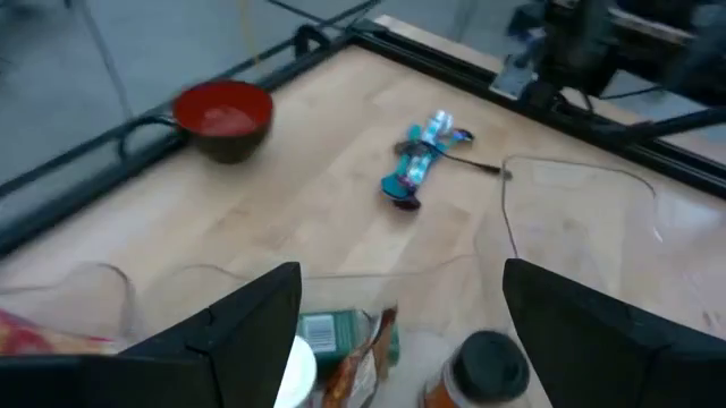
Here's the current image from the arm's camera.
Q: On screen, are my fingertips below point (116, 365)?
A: No
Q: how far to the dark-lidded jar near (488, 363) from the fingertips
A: Around 15.9 cm
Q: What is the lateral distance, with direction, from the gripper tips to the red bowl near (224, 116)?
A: 18.8 cm to the left
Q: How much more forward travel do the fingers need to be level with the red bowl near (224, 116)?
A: Around 36.9 cm
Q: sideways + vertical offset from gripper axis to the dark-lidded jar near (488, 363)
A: 6.6 cm to the right; 11.5 cm down
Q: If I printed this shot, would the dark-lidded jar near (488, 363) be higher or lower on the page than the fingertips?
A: Lower
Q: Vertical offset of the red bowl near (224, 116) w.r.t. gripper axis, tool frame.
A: 0.7 cm up
